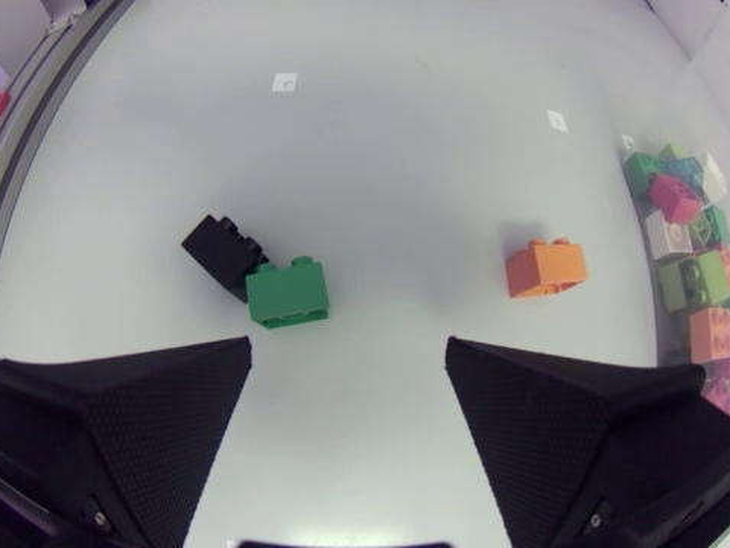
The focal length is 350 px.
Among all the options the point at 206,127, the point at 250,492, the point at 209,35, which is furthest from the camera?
the point at 209,35

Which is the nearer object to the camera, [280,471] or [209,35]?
[280,471]

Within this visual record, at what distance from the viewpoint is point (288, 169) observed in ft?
0.598

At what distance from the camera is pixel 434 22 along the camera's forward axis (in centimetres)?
23.2

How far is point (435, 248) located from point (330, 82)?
0.129 m

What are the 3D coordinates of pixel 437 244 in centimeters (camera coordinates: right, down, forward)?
(3.8, -1.5, 17.8)

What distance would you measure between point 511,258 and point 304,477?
152 millimetres

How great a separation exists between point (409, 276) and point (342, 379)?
2.37 inches

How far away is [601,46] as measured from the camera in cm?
26.0

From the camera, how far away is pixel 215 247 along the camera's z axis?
13.6cm

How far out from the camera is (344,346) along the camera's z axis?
161mm

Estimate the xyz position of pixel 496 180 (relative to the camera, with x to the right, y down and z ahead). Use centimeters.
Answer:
(7.9, -5.5, 19.2)

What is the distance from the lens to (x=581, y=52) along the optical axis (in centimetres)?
24.8

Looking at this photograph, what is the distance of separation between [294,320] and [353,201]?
0.069 metres

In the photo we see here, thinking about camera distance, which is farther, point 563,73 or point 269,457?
point 563,73

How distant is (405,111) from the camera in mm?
200

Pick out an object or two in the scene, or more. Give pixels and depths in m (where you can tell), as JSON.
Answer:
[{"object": "container", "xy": [694, 283]}, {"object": "green brick", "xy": [286, 294], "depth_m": 0.133}, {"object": "orange brick", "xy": [546, 267], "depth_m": 0.145}]

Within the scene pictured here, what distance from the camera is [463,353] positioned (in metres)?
0.096
